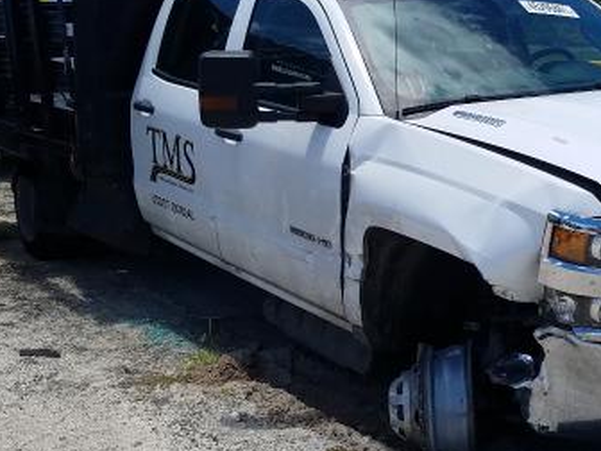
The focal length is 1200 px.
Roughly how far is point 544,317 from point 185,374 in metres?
2.46

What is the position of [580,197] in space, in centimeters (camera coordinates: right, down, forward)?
(91, -9, 382)

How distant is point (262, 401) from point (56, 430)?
2.94 feet

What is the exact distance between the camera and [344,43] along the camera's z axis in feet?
16.8

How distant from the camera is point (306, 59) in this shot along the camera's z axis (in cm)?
538

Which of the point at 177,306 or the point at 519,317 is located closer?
the point at 519,317

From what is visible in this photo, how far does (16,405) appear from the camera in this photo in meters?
5.67

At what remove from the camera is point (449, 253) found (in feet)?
14.1

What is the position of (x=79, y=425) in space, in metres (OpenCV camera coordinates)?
(-0.95, 0.86, 5.39)

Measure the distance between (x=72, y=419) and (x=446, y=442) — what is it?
5.93 ft

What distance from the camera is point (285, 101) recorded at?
5.20 m

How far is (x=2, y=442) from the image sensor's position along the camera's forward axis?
5222 mm

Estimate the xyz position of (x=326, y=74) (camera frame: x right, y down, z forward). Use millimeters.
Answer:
(113, -655, 5215)

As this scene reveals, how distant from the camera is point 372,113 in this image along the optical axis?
483 centimetres

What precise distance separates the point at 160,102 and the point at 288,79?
1245mm

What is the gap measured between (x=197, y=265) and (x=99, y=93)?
70.8 inches

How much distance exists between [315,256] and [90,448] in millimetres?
1210

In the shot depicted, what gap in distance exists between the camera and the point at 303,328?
18.1 feet

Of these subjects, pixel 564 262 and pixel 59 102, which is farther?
pixel 59 102

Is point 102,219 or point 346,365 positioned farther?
point 102,219

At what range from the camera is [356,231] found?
4792mm

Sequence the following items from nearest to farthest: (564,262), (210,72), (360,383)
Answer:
(564,262)
(210,72)
(360,383)

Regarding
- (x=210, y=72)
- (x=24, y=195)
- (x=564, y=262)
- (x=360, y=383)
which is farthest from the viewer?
(x=24, y=195)
